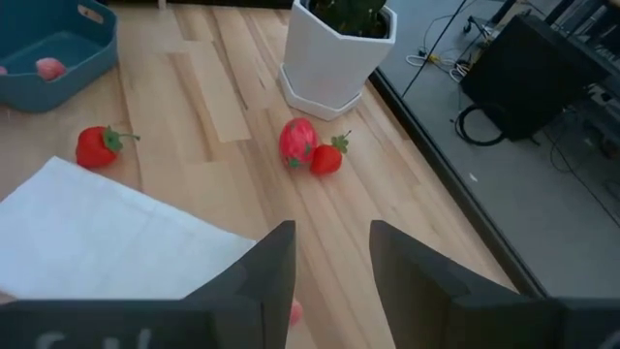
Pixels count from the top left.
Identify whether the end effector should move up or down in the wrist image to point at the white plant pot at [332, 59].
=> up
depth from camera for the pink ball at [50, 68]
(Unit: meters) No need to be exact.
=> 0.35
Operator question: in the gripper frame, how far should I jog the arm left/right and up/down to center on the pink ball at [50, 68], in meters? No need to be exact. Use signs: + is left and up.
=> 0.30, 0.05
